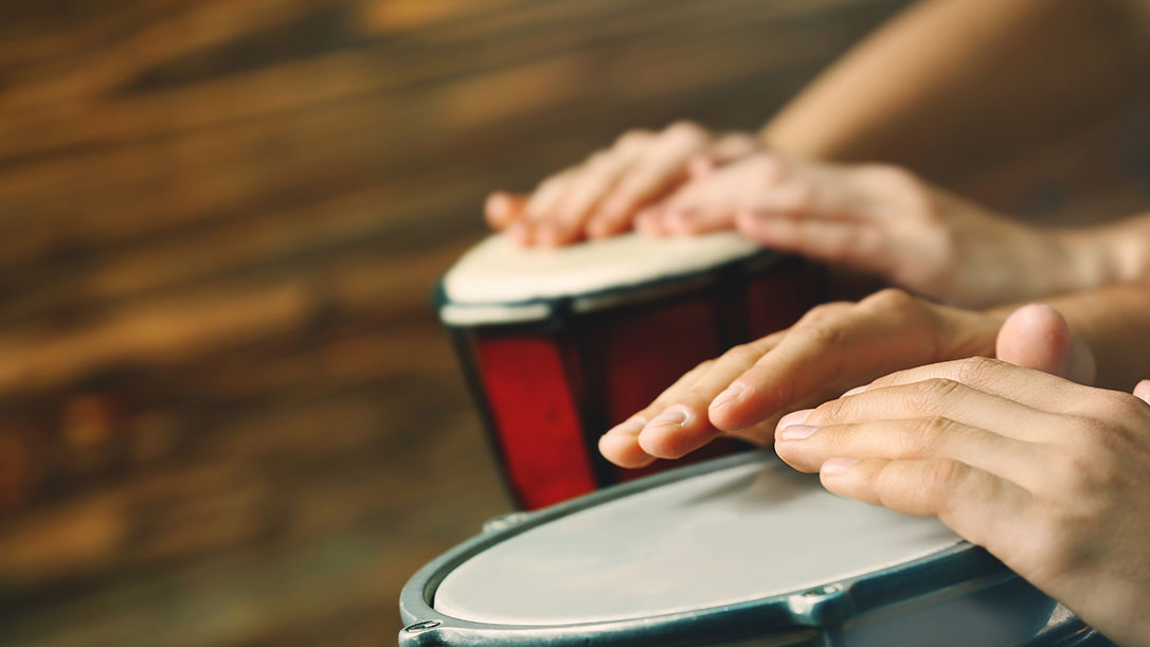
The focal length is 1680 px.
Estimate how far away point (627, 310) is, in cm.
92.9
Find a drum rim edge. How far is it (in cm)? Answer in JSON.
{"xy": [672, 625], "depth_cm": 56.2}
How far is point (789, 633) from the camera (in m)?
0.567
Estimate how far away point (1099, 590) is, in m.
0.563
